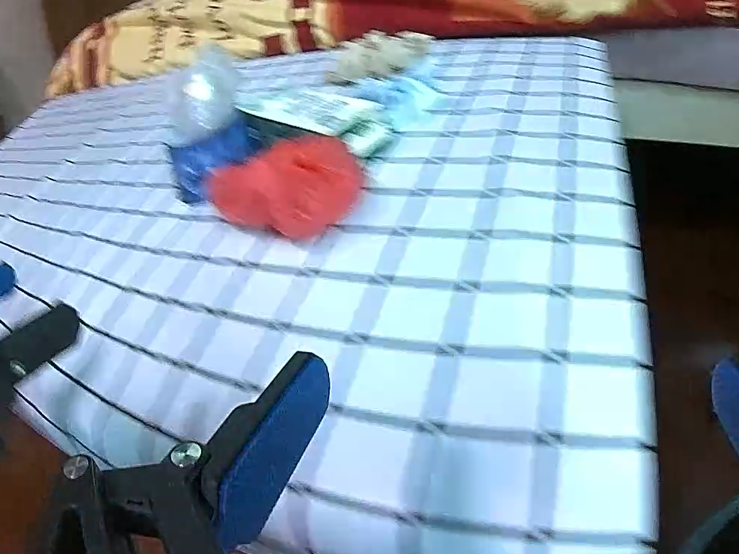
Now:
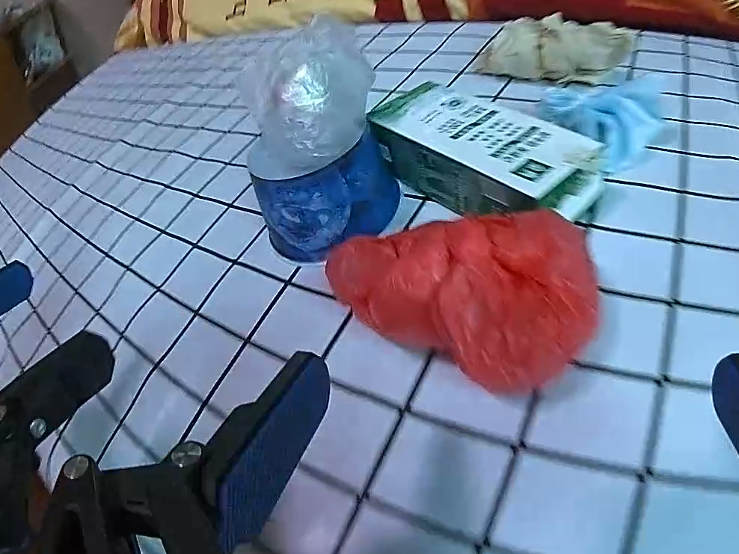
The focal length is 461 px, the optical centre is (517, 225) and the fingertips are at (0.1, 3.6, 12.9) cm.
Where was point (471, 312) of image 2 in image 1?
[279, 188]
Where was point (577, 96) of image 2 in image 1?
[380, 82]
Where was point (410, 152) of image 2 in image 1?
[269, 129]
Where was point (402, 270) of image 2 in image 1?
[245, 174]
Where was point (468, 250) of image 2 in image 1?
[280, 157]
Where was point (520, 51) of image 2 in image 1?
[352, 61]
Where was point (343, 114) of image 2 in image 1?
[223, 102]
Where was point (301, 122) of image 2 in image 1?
[196, 107]
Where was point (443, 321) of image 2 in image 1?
[264, 195]
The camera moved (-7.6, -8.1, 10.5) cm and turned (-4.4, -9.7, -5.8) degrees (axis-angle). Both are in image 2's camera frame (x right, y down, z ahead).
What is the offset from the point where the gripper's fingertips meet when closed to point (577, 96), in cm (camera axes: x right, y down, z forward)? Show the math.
Same point in image 1: (380, 82)
Lens distortion: too large to triangulate
Depth ≈ 26.7 cm
Right of the camera ≈ 3.6 cm
Down from the camera ≈ -7.8 cm
From the fingertips = (right, down, depth) − fingertips = (3.6, -7.8, 26.7) − (0.1, 3.6, 12.9) = (3.5, -11.4, 13.8) cm
If I closed now, would that point be between the fingertips? no
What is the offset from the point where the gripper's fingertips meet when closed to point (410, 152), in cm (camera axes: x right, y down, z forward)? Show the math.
Same point in image 1: (269, 129)
Lens distortion: too large to triangulate
Depth ≈ 23.5 cm
Right of the camera ≈ -5.7 cm
Down from the camera ≈ -3.8 cm
From the fingertips = (right, down, depth) − fingertips = (-5.7, -3.8, 23.5) − (0.1, 3.6, 12.9) = (-5.8, -7.4, 10.6) cm
If I closed now, would that point be between the fingertips? no
